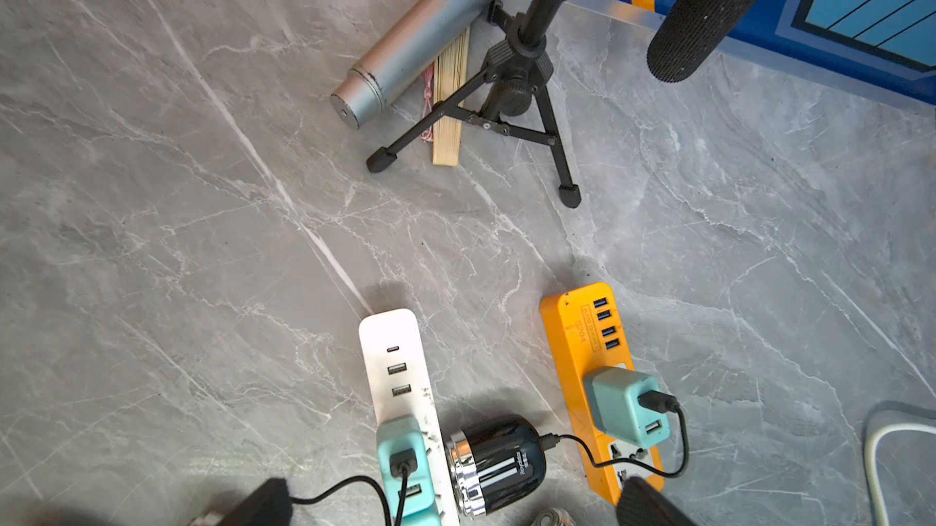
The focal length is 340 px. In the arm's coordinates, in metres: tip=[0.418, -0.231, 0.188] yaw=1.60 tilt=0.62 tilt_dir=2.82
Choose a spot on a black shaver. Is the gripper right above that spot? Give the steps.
Black shaver: at (501, 463)
Where the gripper would land: (405, 404)
Offset right in the picture ≈ 0.067 m
Offset up in the picture ≈ -0.039 m
Picture right, in the arm's axes = (cos(yaw), sin(yaw)) = (cos(1.60), sin(1.60)) = (-0.029, 1.000)
Picture up, in the arm's axes = (-sin(yaw), cos(yaw)) = (-1.000, -0.029)
Move = offset right * picture right + offset up * picture up = 0.067 * (-0.029, 1.000) + (-0.039) * (-1.000, -0.029) = (0.037, 0.068) m
Target = tip + move = (0.418, -0.231) + (0.037, 0.068) = (0.455, -0.163) m
Distance to move = sqrt(0.037^2 + 0.068^2) = 0.077 m
Lined up (within 0.02 m)? 0.077 >= 0.02, so no
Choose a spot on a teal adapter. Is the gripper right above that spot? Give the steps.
Teal adapter: at (622, 403)
Where the gripper would land: (405, 404)
Offset right in the picture ≈ 0.133 m
Offset up in the picture ≈ 0.003 m
Picture right, in the arm's axes = (cos(yaw), sin(yaw)) = (cos(1.60), sin(1.60)) = (-0.029, 1.000)
Picture up, in the arm's axes = (-sin(yaw), cos(yaw)) = (-1.000, -0.029)
Move = offset right * picture right + offset up * picture up = 0.133 * (-0.029, 1.000) + 0.003 * (-1.000, -0.029) = (-0.007, 0.133) m
Target = tip + move = (0.418, -0.231) + (-0.007, 0.133) = (0.411, -0.098) m
Distance to move = sqrt((-0.007)^2 + 0.133^2) = 0.133 m
Lined up (within 0.02 m)? 0.133 >= 0.02, so no
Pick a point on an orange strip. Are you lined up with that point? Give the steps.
Orange strip: at (571, 340)
Where the gripper would land: (405, 404)
Offset right in the picture ≈ 0.124 m
Offset up in the picture ≈ 0.041 m
Picture right, in the arm's axes = (cos(yaw), sin(yaw)) = (cos(1.60), sin(1.60)) = (-0.029, 1.000)
Picture up, in the arm's axes = (-sin(yaw), cos(yaw)) = (-1.000, -0.029)
Move = offset right * picture right + offset up * picture up = 0.124 * (-0.029, 1.000) + 0.041 * (-1.000, -0.029) = (-0.045, 0.123) m
Target = tip + move = (0.418, -0.231) + (-0.045, 0.123) = (0.373, -0.108) m
Distance to move = sqrt((-0.045)^2 + 0.123^2) = 0.131 m
Lined up (within 0.02 m)? 0.131 >= 0.02, so no
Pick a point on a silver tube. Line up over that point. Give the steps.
Silver tube: at (402, 58)
Where the gripper would land: (405, 404)
Offset right in the picture ≈ -0.008 m
Offset up in the picture ≈ 0.221 m
Picture right, in the arm's axes = (cos(yaw), sin(yaw)) = (cos(1.60), sin(1.60)) = (-0.029, 1.000)
Picture up, in the arm's axes = (-sin(yaw), cos(yaw)) = (-1.000, -0.029)
Move = offset right * picture right + offset up * picture up = -0.008 * (-0.029, 1.000) + 0.221 * (-1.000, -0.029) = (-0.221, -0.014) m
Target = tip + move = (0.418, -0.231) + (-0.221, -0.014) = (0.197, -0.245) m
Distance to move = sqrt((-0.221)^2 + (-0.014)^2) = 0.221 m
Lined up before the move (within 0.02 m)? 0.221 >= 0.02, so no
